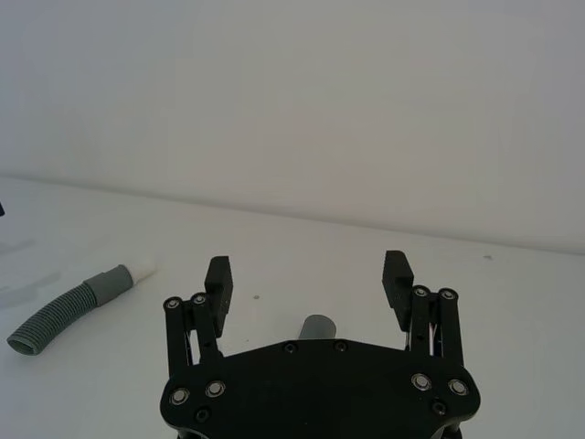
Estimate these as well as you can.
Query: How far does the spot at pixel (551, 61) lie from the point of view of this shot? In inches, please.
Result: about 12.2 in
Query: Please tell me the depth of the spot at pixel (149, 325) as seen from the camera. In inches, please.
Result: about 12.4 in
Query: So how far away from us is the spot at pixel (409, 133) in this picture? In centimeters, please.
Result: about 38.0 cm
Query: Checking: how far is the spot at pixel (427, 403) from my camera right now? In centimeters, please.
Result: about 9.9 cm
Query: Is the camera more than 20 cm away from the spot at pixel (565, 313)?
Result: yes
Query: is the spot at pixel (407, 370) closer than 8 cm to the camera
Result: no
